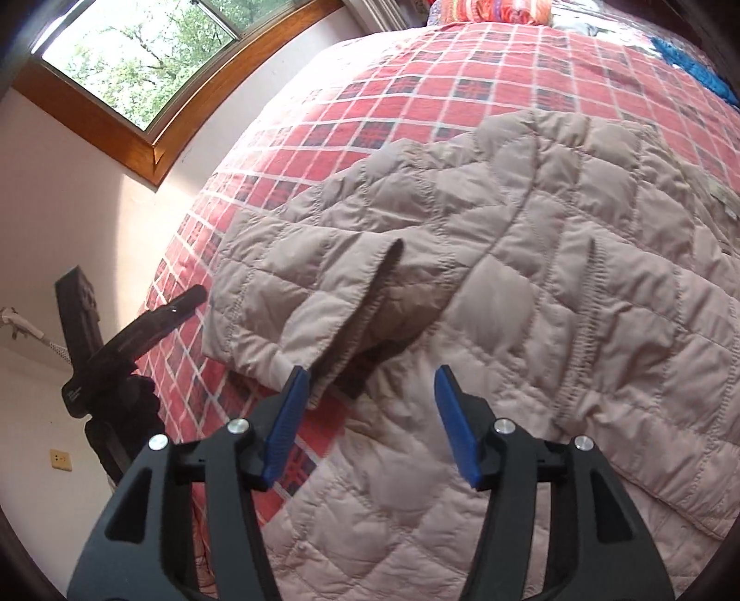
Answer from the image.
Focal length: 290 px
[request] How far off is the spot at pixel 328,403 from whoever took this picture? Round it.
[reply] 0.20 m.
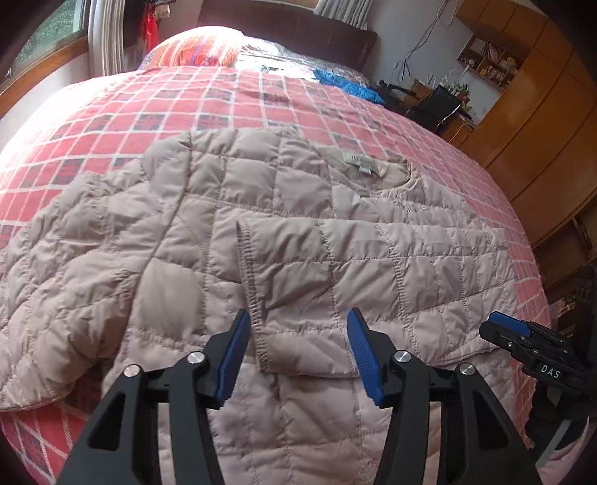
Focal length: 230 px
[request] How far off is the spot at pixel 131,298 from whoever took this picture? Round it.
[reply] 0.11 m.
